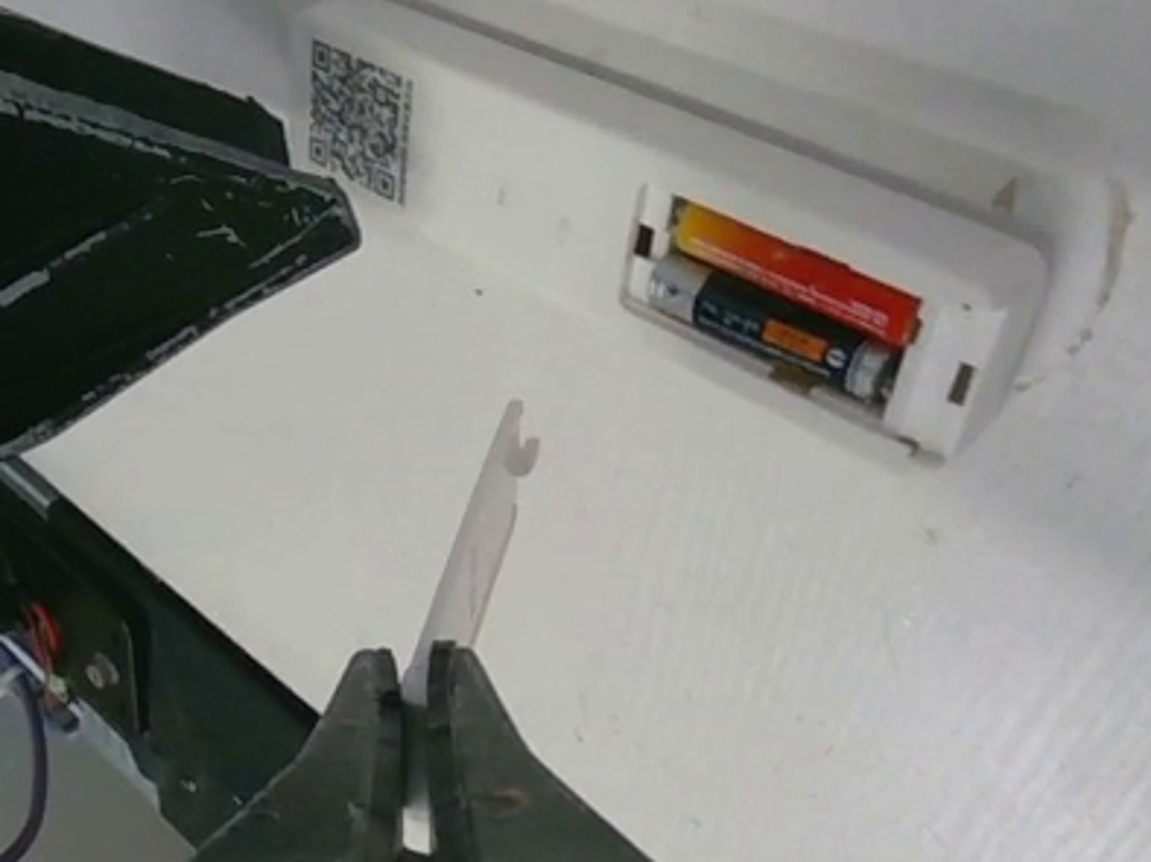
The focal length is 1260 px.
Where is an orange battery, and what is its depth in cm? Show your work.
Location: (720, 243)
Endpoints: (673, 220), (914, 324)
Apparent span = √((914 - 673)² + (324 - 220)²) = 262 px
Physical span ≈ 4.3 cm
Distance from the camera = focal length × physical span / apparent span = 1260 × 4.3 / 262 = 20.7 cm
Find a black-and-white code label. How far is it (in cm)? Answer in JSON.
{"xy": [357, 92], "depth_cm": 24.9}
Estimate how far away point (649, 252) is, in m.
0.22
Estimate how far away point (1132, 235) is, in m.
0.18
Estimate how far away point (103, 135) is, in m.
0.21
